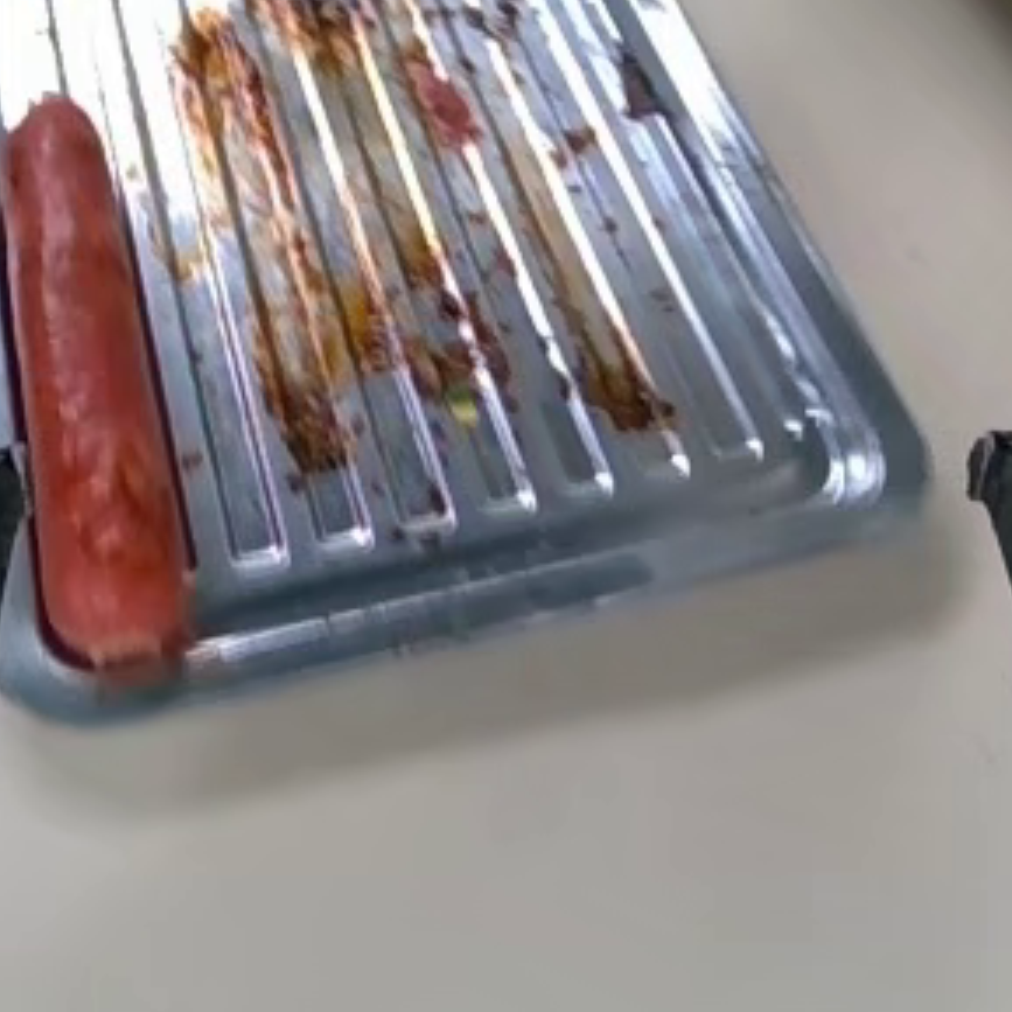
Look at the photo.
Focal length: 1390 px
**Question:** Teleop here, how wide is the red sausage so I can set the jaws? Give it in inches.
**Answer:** 0.8

